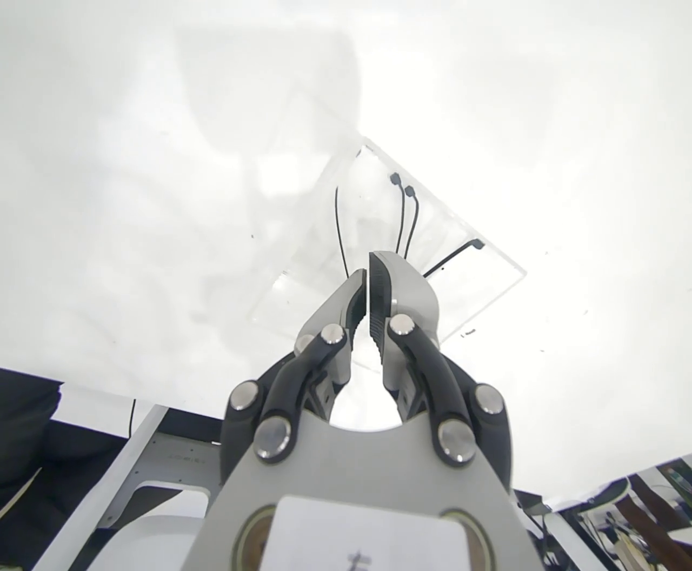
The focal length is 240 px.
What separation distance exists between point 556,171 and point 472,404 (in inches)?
5.05

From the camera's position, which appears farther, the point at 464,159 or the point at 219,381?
the point at 219,381

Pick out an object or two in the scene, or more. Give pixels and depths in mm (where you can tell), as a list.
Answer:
- tray [471,278]: 161 mm
- ties [408,191]

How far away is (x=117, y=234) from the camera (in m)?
0.128

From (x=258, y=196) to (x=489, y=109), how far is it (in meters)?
0.118

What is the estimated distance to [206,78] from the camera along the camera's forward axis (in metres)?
0.097

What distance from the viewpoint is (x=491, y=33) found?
9.6 centimetres

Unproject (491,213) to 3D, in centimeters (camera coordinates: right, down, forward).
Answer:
(7.1, -3.0, 13.8)

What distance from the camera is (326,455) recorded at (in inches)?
2.18

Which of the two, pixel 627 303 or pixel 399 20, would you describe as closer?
pixel 399 20

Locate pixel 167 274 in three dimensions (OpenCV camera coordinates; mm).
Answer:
(-118, 4, 143)

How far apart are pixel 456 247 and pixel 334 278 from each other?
78mm

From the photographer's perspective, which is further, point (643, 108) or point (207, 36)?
point (643, 108)

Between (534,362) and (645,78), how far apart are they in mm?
208

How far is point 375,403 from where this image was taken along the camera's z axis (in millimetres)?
236

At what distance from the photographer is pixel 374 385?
21.9 centimetres

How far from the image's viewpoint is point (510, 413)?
26.8cm

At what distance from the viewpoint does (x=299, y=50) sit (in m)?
0.094
